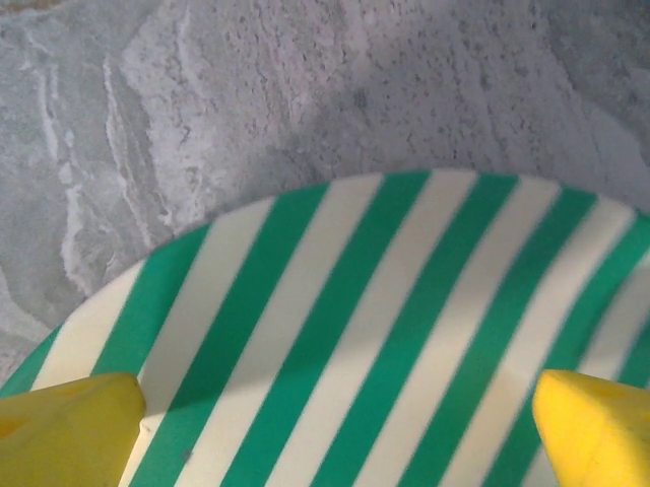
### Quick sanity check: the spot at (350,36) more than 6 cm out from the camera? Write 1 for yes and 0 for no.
1

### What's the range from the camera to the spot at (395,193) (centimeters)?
about 9.6 cm

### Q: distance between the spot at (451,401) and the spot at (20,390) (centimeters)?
about 10.3 cm

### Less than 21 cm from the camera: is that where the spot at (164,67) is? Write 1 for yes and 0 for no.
1

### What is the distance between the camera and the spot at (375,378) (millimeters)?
about 101 mm

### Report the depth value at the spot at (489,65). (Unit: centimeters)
about 9.9 cm

